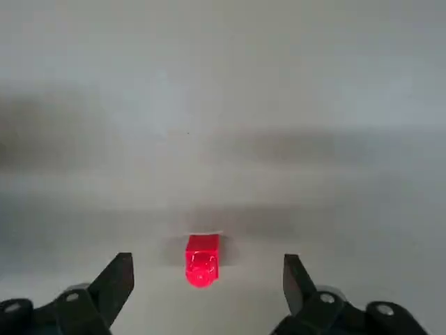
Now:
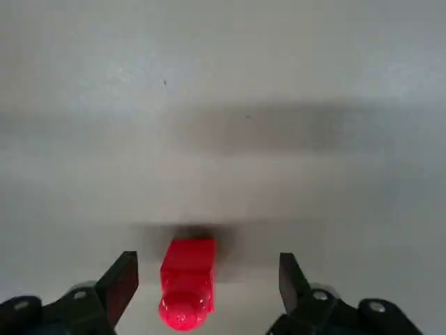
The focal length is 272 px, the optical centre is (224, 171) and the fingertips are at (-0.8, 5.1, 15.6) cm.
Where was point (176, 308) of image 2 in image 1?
[198, 270]
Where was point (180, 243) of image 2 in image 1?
[195, 237]
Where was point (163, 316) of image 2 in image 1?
[189, 277]
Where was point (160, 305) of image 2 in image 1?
[187, 270]
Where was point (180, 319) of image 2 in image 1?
[199, 278]
